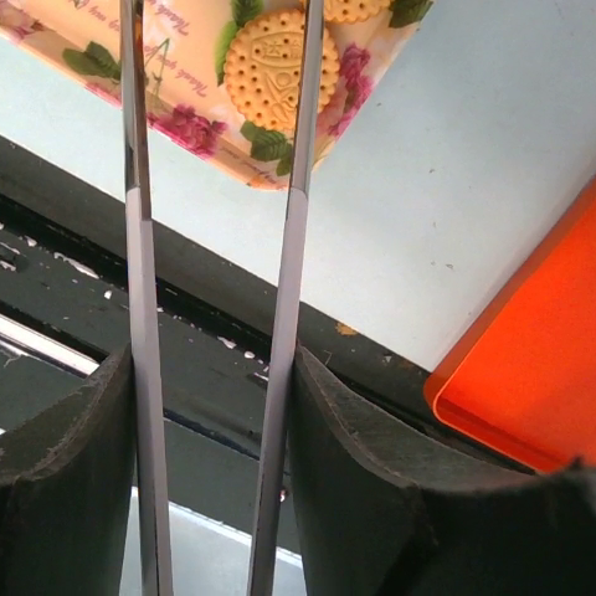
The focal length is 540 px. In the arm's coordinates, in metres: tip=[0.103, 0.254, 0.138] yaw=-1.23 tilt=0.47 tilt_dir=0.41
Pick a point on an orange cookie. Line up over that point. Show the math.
Orange cookie: pixel (263, 56)
Spot straight below the gripper: (223, 225)
Offset right in the image ≈ 0.017 m
Offset up in the image ≈ 0.077 m
Image right, in the arm's axes = (cos(yaw), sin(yaw)) = (cos(-1.23), sin(-1.23)) = (0.334, -0.942)
Image up, in the arm's axes = (-sin(yaw), cos(yaw)) = (0.942, 0.334)
Move = offset right * image right + offset up * image up = 0.017 * (0.334, -0.942) + 0.077 * (0.942, 0.334) = (0.078, 0.010) m
Target = tip + move = (0.103, 0.254) + (0.078, 0.010) = (0.181, 0.264) m
Length of the move = sqrt(0.078^2 + 0.010^2) = 0.079 m
Already lined up (within 0.02 m)? 0.079 >= 0.02, so no
